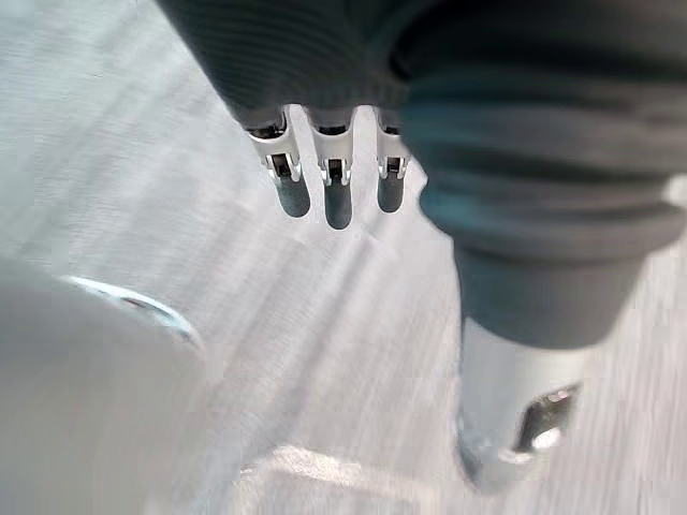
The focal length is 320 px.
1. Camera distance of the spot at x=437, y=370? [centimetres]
~69.3 centimetres
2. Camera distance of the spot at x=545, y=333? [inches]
~2.7 inches
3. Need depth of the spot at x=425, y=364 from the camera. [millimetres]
~678 millimetres
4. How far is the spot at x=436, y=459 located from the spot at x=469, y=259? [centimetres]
~74.2 centimetres
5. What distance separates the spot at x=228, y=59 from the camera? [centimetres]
~6.2 centimetres
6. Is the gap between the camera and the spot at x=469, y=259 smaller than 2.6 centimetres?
No
